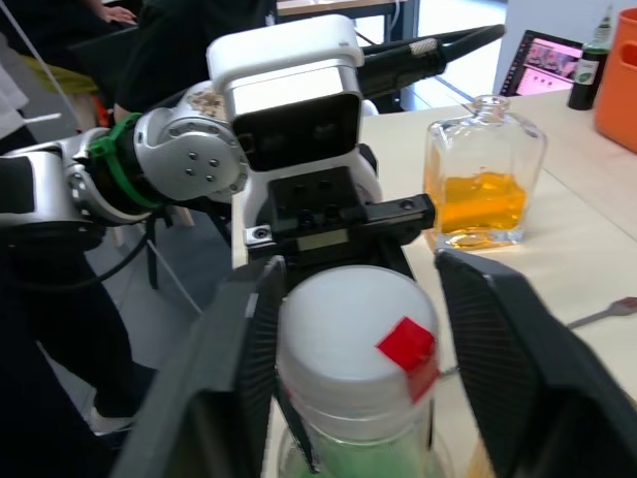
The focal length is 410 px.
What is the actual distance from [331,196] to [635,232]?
402 millimetres

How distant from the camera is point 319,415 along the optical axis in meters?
0.090

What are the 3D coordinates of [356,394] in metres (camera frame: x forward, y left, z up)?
(0.083, -0.008, -0.032)

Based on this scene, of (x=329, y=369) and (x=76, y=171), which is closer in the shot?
(x=329, y=369)

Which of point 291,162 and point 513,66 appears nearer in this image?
point 291,162

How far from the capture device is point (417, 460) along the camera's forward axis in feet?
0.351

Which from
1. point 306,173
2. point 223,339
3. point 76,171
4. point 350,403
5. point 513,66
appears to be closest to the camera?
point 223,339

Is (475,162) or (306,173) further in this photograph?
(475,162)

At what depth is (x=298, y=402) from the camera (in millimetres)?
93

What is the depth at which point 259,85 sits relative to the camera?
117 millimetres

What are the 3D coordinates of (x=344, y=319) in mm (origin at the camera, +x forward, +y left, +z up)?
(93, -6, -18)

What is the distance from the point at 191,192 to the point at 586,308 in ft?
1.062

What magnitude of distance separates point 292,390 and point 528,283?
5.5 cm

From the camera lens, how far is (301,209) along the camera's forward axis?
0.502 feet

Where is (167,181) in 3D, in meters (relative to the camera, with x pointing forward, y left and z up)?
(0.249, 0.091, 0.035)

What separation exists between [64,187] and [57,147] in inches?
1.24

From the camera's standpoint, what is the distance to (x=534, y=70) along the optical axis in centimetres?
101.0

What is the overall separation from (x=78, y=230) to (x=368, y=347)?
0.816ft

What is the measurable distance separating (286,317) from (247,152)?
60 mm

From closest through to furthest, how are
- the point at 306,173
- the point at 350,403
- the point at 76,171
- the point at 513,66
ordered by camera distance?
the point at 350,403
the point at 306,173
the point at 76,171
the point at 513,66

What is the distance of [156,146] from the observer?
23.6cm

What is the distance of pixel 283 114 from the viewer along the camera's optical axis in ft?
0.384

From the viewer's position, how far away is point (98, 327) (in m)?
0.851
